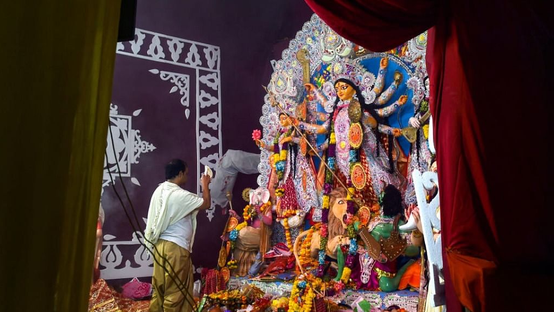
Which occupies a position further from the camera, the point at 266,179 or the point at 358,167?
the point at 266,179

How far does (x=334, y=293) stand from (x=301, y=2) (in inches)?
184

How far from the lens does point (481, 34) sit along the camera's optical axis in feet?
8.40

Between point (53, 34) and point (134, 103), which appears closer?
point (53, 34)

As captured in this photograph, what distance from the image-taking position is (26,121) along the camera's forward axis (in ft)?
4.51

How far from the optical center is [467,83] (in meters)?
2.49

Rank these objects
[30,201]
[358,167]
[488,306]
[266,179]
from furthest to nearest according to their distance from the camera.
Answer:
[266,179] > [358,167] > [488,306] > [30,201]

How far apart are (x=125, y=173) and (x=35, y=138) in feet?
19.5

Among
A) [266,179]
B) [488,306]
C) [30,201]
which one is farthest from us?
[266,179]

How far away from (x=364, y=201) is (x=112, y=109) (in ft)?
12.6

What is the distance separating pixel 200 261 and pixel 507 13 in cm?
612

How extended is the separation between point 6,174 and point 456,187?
200 centimetres

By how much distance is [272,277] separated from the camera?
6386 millimetres

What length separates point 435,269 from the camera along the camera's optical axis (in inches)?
112

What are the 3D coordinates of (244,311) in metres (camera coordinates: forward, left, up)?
(6.06, 0.39, -1.91)

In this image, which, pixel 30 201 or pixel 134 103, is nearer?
pixel 30 201

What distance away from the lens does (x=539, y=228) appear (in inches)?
97.9

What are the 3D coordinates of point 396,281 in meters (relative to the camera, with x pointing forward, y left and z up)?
(5.22, -1.27, -1.34)

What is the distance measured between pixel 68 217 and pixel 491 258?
191 centimetres

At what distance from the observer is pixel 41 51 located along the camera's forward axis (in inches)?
55.6

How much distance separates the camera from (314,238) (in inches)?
248

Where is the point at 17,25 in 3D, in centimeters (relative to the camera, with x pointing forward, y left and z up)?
(137, 72, 36)

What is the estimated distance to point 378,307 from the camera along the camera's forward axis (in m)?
5.03
